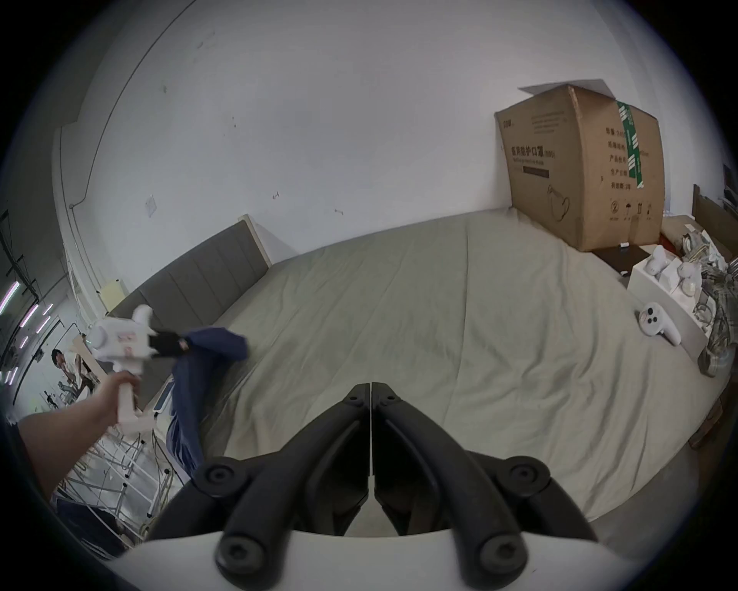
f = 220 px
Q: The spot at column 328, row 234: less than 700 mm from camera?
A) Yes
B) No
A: B
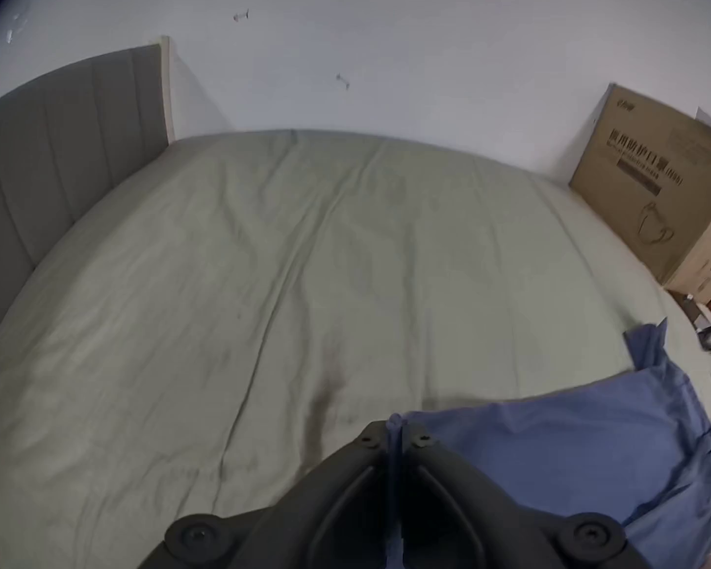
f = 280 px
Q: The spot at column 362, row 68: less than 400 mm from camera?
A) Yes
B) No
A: B
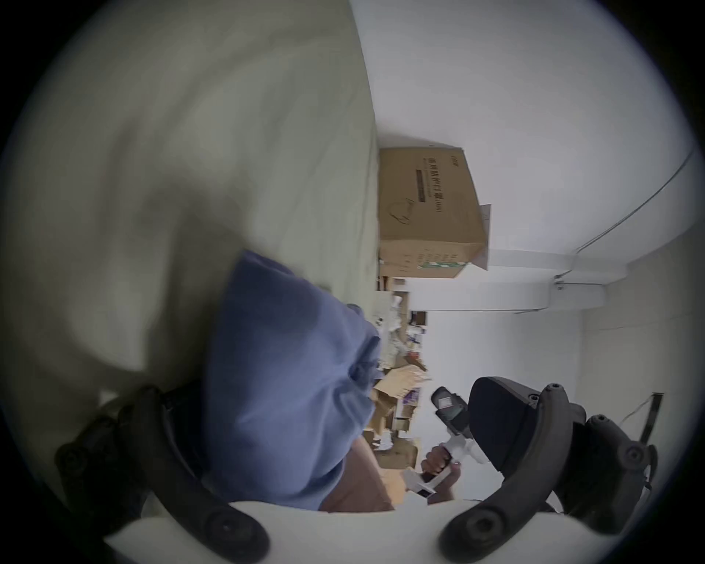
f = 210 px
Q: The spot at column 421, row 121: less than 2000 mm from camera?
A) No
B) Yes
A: B
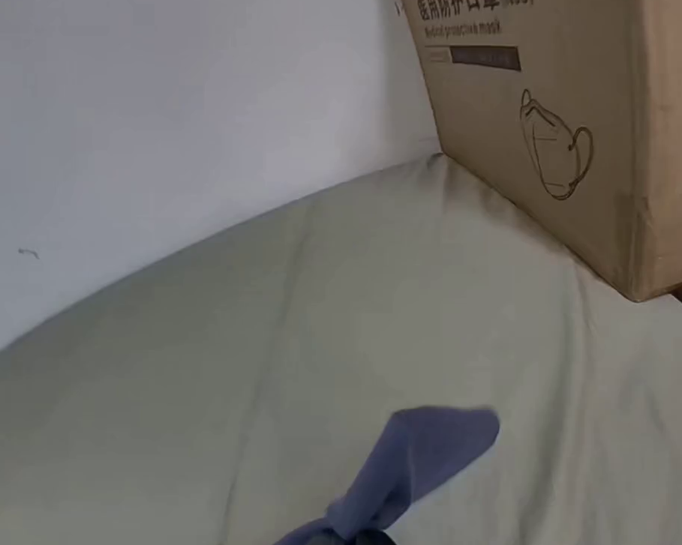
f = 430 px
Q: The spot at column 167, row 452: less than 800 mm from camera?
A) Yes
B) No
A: A
